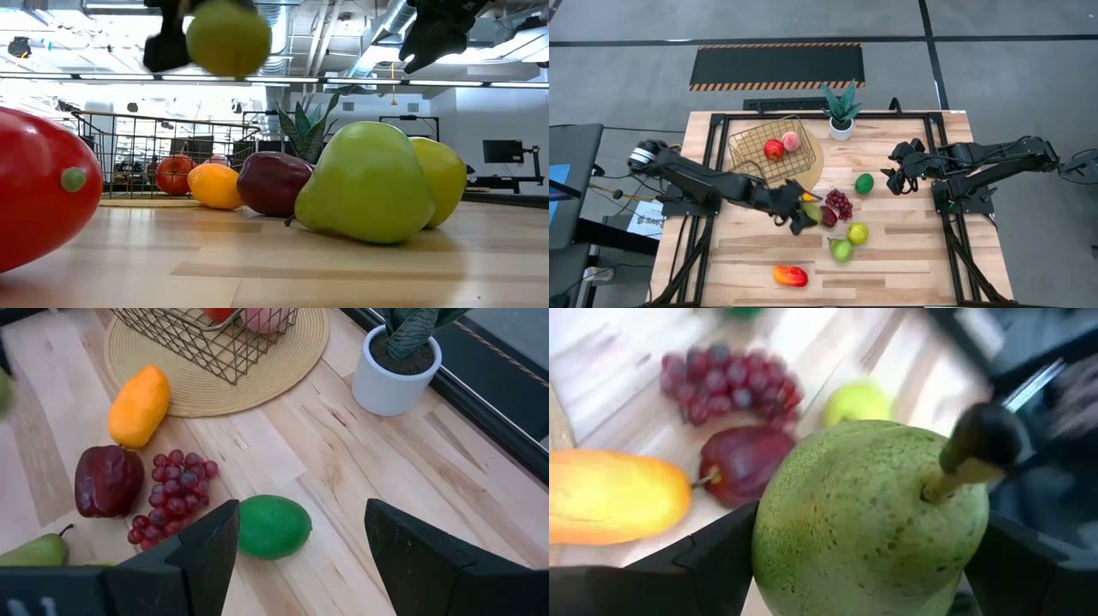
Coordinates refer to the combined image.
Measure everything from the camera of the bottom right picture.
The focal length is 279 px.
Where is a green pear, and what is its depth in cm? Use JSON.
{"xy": [866, 521], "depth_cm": 6.6}
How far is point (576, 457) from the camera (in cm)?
16.2
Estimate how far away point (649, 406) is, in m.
0.232
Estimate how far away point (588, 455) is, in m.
0.167
